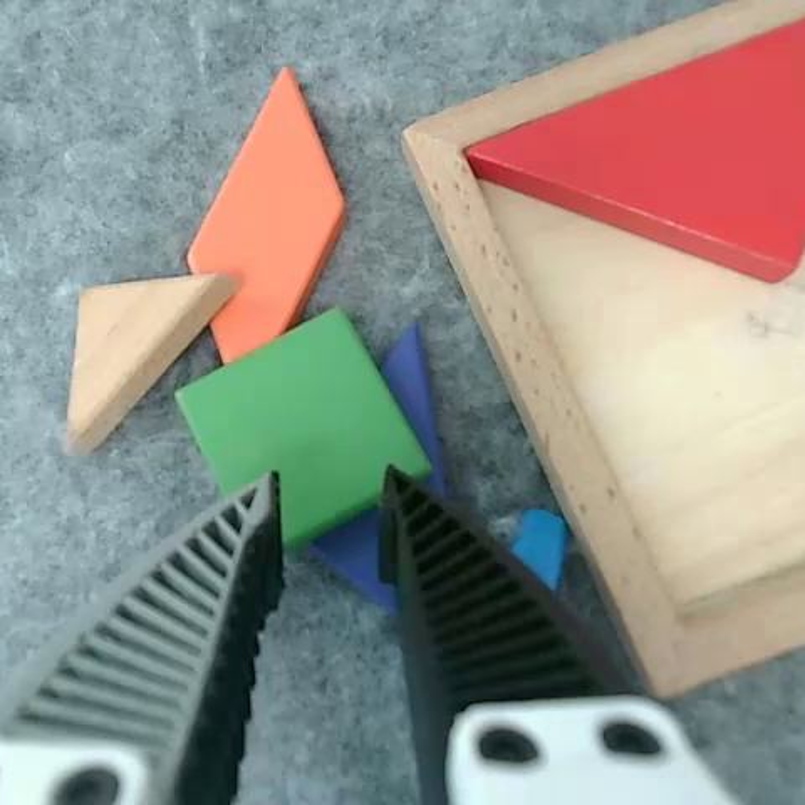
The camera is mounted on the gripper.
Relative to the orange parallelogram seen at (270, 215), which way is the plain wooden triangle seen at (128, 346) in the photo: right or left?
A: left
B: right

A

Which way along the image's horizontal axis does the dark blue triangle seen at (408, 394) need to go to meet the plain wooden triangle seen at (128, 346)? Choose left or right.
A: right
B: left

B

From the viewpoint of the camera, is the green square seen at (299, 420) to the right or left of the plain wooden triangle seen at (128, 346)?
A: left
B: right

B

